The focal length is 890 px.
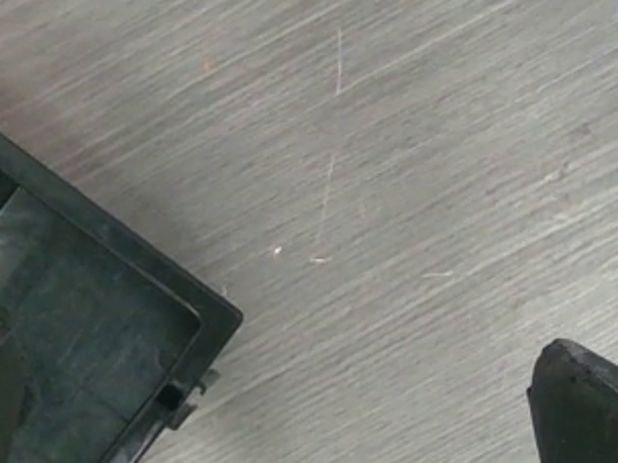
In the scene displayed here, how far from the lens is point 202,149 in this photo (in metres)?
0.363

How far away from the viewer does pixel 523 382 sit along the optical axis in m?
0.356

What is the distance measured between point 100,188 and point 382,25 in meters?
0.134

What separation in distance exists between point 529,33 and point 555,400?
260 mm

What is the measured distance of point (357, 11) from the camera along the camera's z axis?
0.368 m

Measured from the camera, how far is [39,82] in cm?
36.5

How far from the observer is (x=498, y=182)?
14.28 inches

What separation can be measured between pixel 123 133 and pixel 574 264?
19.2cm

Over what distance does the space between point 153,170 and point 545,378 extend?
0.247 m

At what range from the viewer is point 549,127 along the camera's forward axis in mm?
365

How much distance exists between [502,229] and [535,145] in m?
0.037

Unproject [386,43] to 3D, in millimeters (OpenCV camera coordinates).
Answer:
(32, -77, 367)

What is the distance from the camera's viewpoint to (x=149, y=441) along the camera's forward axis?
0.277 m

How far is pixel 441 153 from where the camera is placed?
36.3cm

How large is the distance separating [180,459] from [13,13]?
19.7 centimetres

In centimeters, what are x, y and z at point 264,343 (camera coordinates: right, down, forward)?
(-1.8, 4.6, 35.7)

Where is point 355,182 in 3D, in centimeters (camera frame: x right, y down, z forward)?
(1.9, -2.0, 36.2)

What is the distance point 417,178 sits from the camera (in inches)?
14.28
